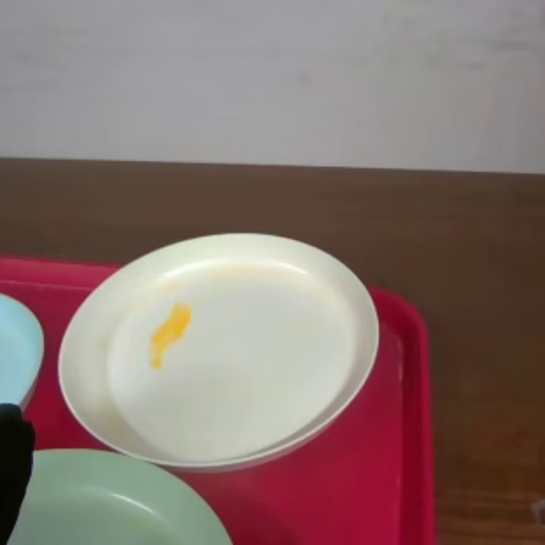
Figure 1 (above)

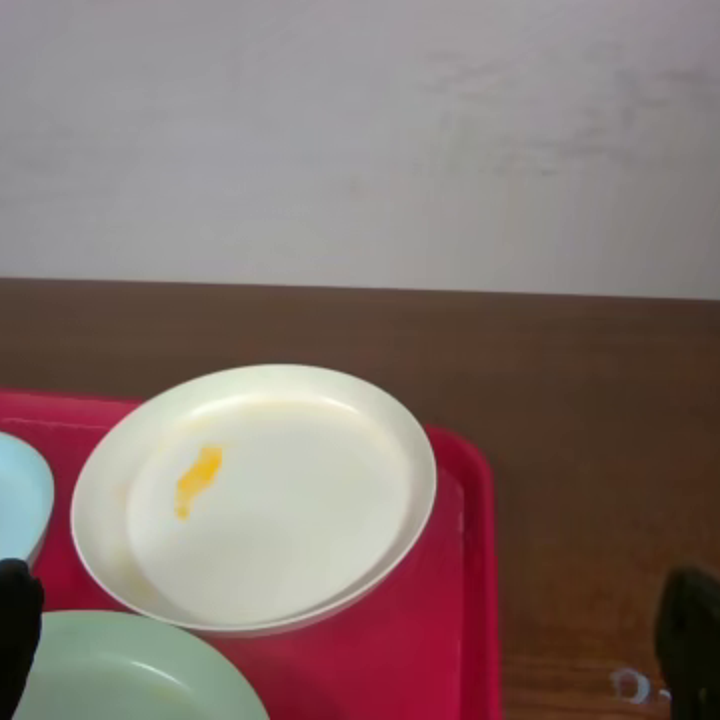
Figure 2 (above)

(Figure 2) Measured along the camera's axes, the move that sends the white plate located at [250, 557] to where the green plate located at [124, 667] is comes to 4 cm left, 3 cm down and 6 cm back.
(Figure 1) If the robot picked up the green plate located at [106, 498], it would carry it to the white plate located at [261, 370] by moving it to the right in the frame.
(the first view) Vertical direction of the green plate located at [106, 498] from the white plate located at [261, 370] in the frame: down
